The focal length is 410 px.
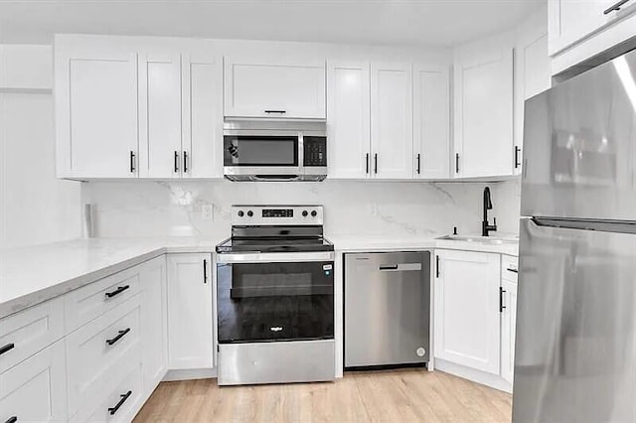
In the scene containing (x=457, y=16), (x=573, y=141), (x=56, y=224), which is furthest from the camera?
(x=56, y=224)

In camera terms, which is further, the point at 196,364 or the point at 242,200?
the point at 242,200

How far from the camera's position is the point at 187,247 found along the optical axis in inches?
100.0

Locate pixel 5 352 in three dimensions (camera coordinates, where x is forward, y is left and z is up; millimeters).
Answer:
(1031, 786, -354)

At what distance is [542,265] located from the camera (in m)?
1.40

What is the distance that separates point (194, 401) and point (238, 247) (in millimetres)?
920

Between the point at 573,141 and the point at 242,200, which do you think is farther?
the point at 242,200

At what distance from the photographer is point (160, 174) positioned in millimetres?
2754

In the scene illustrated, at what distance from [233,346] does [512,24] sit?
105 inches

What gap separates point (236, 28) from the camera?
8.57 feet

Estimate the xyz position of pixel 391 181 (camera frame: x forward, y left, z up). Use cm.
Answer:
(322, -57, 24)

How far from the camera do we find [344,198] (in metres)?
3.23

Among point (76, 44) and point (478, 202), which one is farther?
point (478, 202)

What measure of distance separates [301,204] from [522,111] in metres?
1.63

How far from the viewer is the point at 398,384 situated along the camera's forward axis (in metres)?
2.57

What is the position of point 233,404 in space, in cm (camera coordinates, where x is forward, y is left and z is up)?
(234, 48, -110)

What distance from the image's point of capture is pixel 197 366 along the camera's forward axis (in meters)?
2.57

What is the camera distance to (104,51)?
270 centimetres

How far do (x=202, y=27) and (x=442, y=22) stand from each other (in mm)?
1513

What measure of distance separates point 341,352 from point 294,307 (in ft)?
1.42

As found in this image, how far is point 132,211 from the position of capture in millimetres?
3064

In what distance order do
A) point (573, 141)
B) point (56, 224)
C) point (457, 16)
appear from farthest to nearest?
1. point (56, 224)
2. point (457, 16)
3. point (573, 141)

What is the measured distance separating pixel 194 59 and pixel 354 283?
6.02ft
